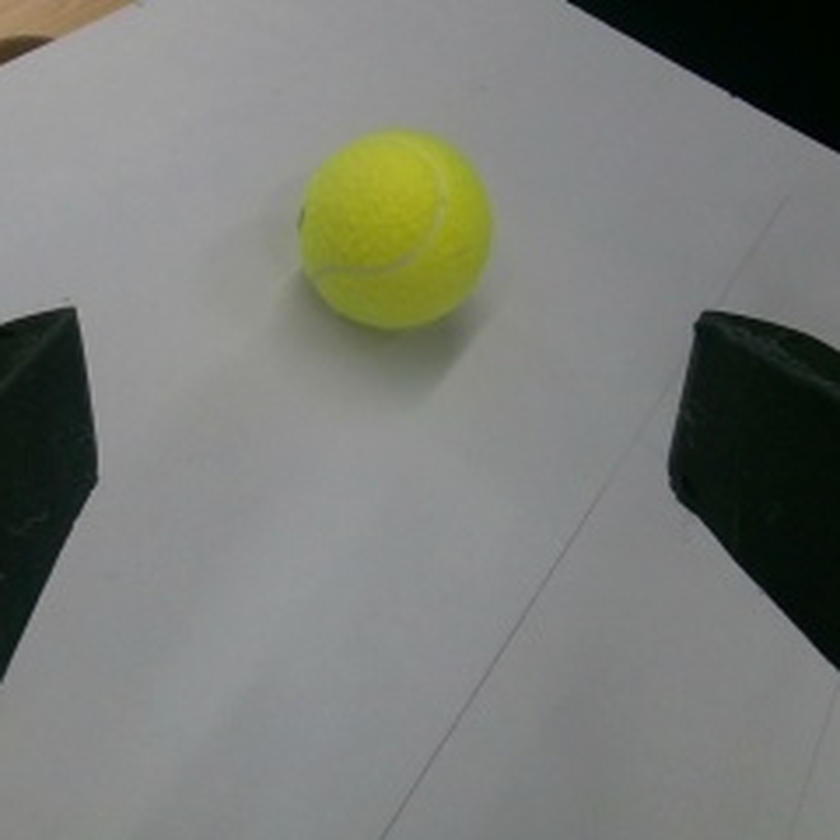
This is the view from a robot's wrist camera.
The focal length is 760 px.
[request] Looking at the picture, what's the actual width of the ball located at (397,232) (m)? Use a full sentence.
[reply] To fit around the ball located at (397,232), the fingers should spread 0.06 m.
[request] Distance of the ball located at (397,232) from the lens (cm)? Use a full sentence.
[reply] The camera sees the ball located at (397,232) at a depth of 23 cm.
